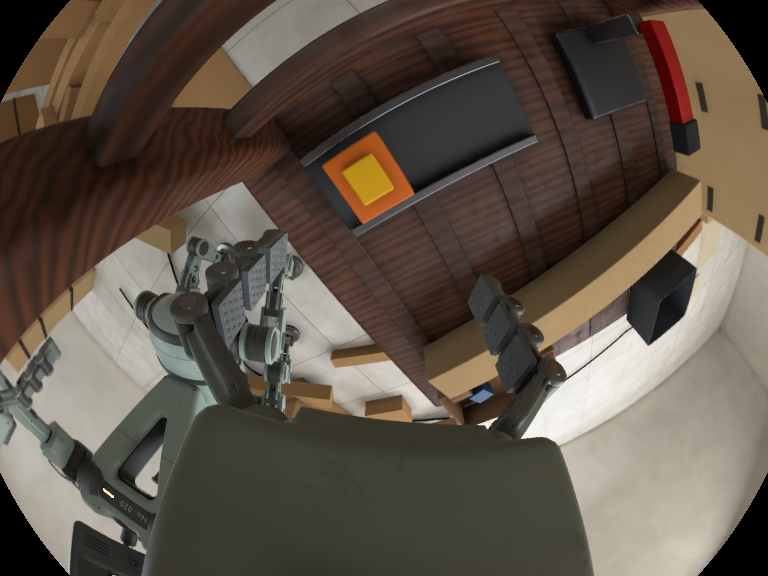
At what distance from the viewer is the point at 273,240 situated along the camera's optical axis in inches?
4.83

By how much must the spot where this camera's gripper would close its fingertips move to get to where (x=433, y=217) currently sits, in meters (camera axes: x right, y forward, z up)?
(0.059, 0.145, 0.072)

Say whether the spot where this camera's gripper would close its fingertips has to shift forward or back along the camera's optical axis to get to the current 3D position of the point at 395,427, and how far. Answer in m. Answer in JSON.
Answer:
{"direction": "back", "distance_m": 0.101}

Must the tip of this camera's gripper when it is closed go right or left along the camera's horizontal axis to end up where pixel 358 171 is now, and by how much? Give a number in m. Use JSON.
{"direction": "left", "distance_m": 0.019}

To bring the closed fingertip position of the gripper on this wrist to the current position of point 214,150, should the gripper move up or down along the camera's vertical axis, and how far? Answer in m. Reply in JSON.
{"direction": "up", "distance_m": 0.075}

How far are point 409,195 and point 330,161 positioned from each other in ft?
0.22

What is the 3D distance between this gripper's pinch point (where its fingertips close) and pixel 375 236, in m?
0.17

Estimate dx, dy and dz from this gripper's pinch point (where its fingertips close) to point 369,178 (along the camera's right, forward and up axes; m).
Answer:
(-0.011, 0.033, 0.071)

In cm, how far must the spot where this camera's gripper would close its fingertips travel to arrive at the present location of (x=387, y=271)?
19.1

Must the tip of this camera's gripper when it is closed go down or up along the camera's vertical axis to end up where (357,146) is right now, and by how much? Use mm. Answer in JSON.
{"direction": "up", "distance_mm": 95}

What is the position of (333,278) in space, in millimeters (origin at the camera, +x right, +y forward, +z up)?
(-69, 347, 13)

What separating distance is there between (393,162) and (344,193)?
0.150 ft

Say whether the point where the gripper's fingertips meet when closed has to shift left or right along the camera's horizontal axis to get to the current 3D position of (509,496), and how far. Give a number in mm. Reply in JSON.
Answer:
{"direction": "right", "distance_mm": 23}

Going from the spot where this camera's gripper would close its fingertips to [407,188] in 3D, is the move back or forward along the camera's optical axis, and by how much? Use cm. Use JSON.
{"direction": "forward", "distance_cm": 4.1}

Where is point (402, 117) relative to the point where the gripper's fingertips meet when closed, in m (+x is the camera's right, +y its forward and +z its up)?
(0.018, 0.063, 0.155)

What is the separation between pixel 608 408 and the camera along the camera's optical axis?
1.73 meters

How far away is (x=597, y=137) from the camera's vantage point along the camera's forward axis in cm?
21.8

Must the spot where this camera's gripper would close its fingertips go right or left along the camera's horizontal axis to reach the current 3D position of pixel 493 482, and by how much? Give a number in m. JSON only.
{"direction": "right", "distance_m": 0.020}

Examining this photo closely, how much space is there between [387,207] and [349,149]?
2.19 inches

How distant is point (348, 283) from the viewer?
1.152 feet
